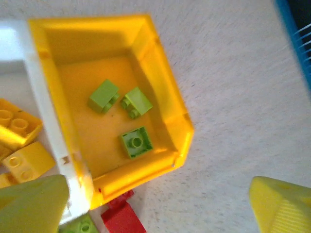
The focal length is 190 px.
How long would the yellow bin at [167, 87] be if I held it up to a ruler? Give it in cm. I'd guess 18.0 cm.
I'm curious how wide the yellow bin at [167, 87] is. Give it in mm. Roughly 121 mm.
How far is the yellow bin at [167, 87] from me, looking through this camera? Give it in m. Approximately 0.210 m.
